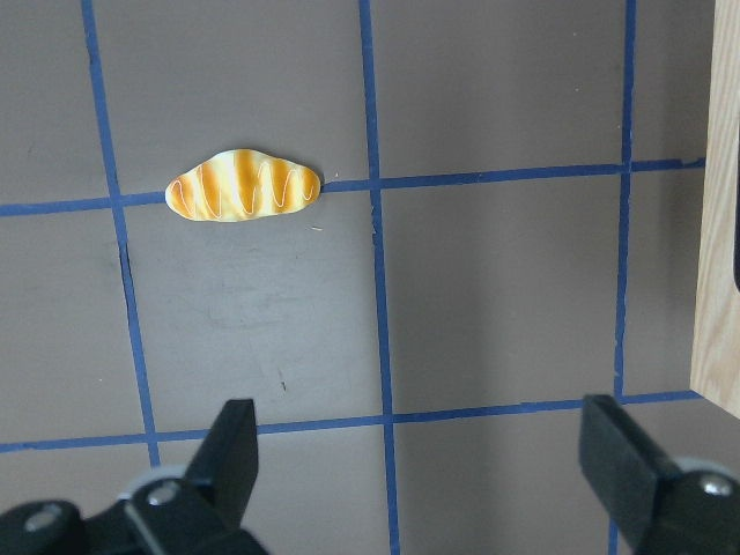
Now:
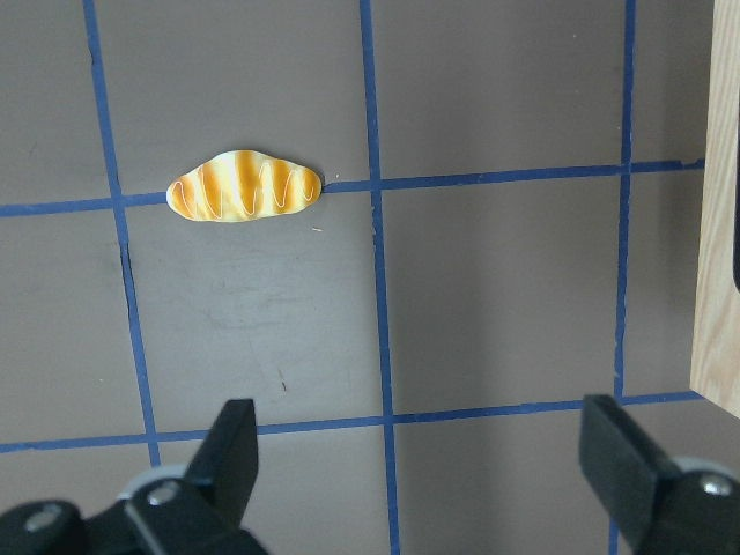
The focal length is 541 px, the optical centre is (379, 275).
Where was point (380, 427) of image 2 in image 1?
[380, 426]
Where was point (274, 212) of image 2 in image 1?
[273, 211]
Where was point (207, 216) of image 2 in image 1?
[206, 216]
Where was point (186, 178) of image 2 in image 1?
[185, 177]
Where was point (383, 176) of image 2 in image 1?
[382, 175]
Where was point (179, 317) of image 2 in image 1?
[178, 317]
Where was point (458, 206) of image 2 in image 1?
[458, 205]
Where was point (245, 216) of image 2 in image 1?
[244, 216]
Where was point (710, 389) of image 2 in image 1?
[710, 389]
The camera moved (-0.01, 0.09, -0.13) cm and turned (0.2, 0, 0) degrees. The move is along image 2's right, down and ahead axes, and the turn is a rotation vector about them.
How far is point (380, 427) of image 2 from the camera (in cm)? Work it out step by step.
In image 1: (380, 426)
Lens distortion: small
Corrected for the turn = (380, 426) rotated by (-0.2, 0, 0) degrees = (380, 428)
Shift in y = 428 - 427 = 1 px, too small to triangulate
Estimated depth ≈ 55.3 cm
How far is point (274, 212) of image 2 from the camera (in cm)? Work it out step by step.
In image 1: (273, 211)
Lens distortion: small
Corrected for the turn = (273, 211) rotated by (-0.2, 0, 0) degrees = (273, 213)
Shift in x = 273 - 274 = -1 px, too small to triangulate
Estimated depth ≈ 48.3 cm
